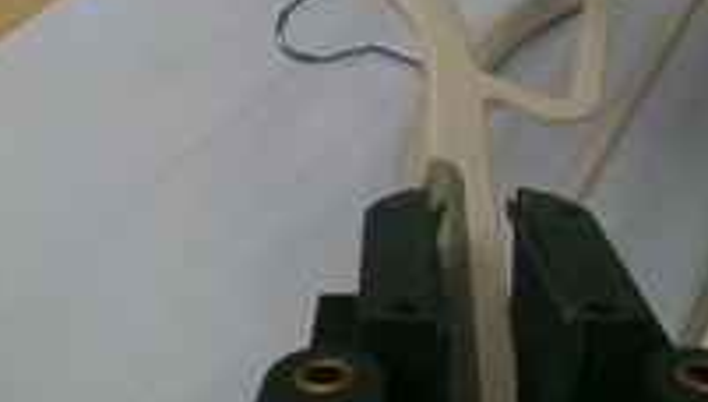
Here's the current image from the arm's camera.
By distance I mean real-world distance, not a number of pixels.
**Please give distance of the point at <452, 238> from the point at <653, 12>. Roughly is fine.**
200 mm

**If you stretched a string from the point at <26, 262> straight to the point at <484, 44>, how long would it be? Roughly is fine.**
181 mm

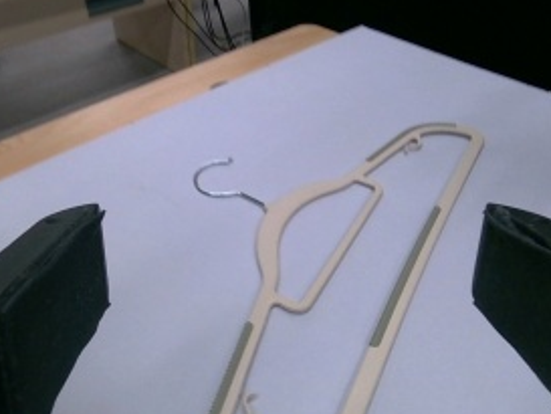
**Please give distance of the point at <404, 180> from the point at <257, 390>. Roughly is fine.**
232 mm

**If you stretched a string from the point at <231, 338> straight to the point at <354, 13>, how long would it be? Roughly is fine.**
1231 mm

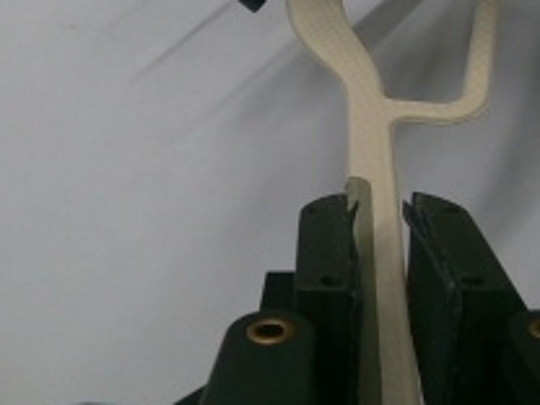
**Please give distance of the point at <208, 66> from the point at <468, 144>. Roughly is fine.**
122 mm

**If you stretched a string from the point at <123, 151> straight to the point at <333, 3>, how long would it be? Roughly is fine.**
116 mm

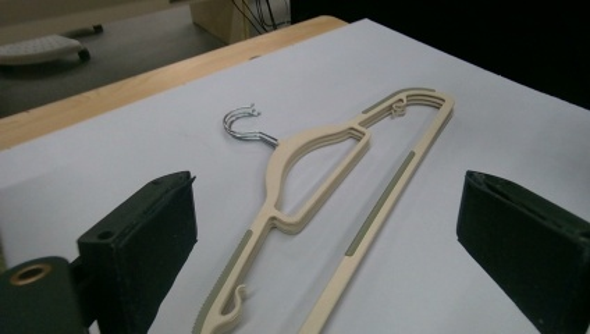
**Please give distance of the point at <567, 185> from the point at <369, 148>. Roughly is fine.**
209 mm

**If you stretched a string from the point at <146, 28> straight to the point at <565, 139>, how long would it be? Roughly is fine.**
2162 mm

